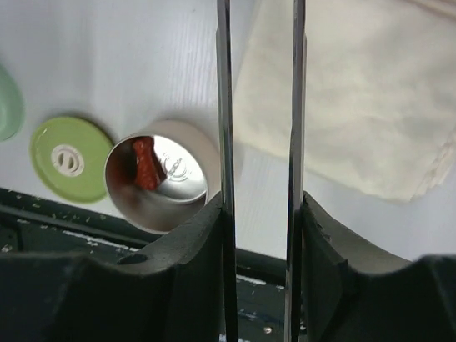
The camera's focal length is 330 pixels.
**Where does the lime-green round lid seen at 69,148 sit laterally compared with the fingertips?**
240 mm to the left

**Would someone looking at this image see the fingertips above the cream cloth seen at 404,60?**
no

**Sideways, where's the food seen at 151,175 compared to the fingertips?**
133 mm to the left

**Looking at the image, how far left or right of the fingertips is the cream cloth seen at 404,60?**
133 mm to the right

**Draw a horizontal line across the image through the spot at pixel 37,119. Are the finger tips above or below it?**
below

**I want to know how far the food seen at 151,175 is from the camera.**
382 mm

